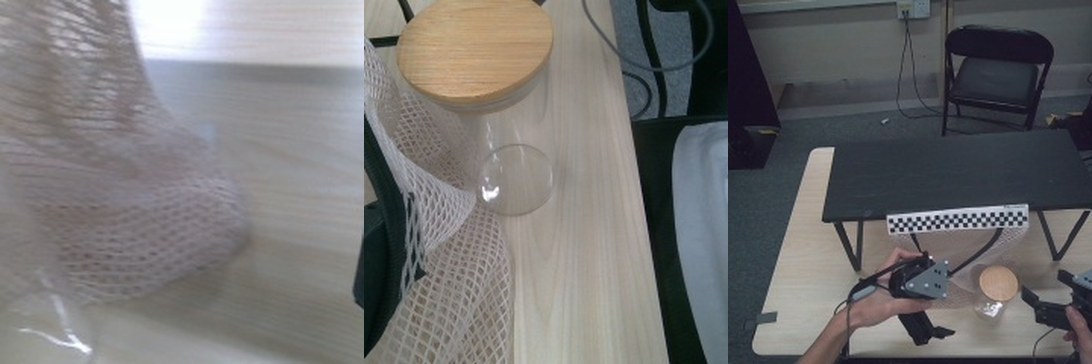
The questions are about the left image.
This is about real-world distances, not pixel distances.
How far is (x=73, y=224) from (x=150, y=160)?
61mm

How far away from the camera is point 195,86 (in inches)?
13.10

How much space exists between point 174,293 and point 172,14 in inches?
12.19

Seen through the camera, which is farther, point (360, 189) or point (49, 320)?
point (360, 189)

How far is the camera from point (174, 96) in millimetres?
326

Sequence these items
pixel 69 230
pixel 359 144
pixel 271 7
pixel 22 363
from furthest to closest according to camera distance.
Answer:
pixel 271 7
pixel 359 144
pixel 69 230
pixel 22 363

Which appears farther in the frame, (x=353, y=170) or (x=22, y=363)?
(x=353, y=170)

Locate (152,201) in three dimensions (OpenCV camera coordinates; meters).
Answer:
(-0.017, 0.011, 0.236)

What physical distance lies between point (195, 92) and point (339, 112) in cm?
10.1

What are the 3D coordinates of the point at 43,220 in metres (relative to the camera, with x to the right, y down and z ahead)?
(-0.080, 0.023, 0.237)

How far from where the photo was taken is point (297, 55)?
0.346 meters

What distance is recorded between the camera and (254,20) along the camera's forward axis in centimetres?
39.5

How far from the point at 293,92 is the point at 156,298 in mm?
184

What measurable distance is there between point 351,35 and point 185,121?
15.8 cm

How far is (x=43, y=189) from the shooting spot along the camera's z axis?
0.249 m

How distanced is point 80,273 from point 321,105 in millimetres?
194

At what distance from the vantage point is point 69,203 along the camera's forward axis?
0.798 feet

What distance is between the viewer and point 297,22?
0.383 metres

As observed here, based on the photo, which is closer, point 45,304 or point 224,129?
point 45,304

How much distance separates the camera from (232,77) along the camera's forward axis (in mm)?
335

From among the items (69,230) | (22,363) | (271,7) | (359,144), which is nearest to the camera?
(22,363)

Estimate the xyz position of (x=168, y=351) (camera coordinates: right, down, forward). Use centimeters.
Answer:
(-0.6, 7.6, 18.9)

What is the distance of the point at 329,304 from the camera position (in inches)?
7.82
